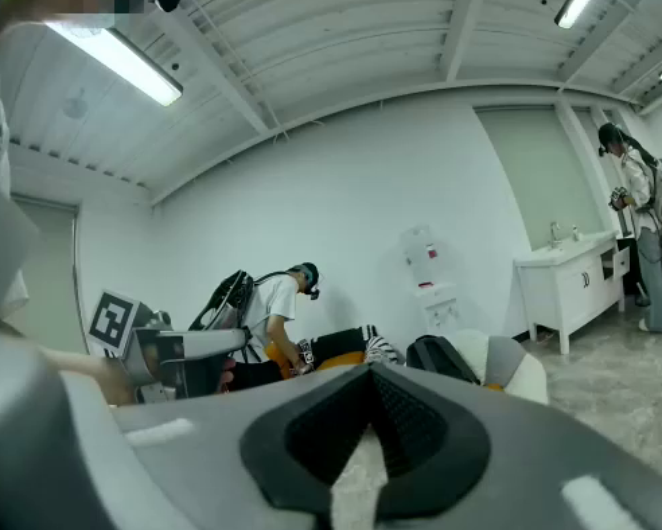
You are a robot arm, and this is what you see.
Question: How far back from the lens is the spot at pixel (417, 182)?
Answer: The spot at pixel (417, 182) sits about 162.7 cm away.

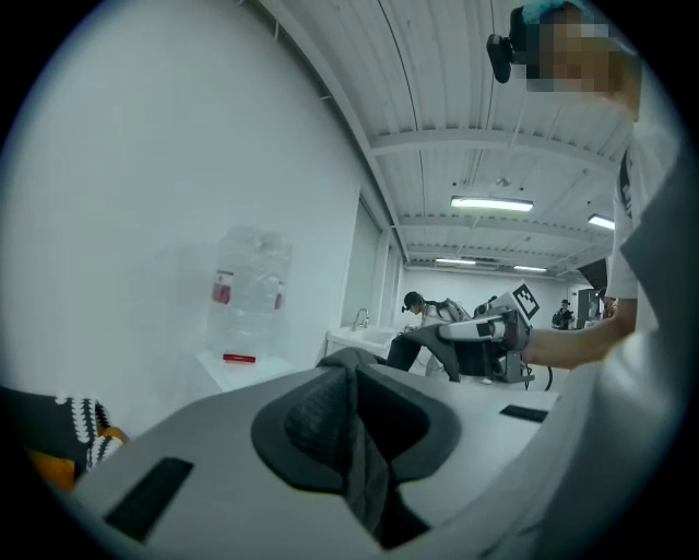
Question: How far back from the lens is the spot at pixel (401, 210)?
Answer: The spot at pixel (401, 210) sits about 298.1 cm away.

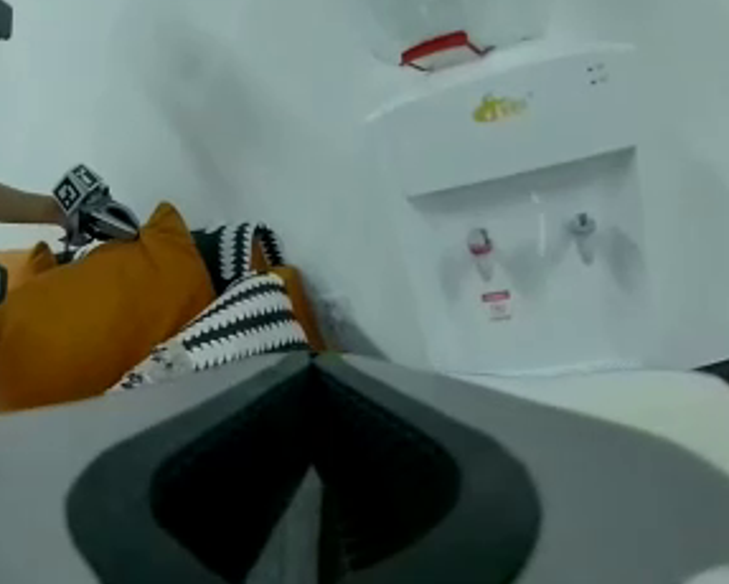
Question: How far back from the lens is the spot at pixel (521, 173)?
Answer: The spot at pixel (521, 173) sits about 36.6 cm away.

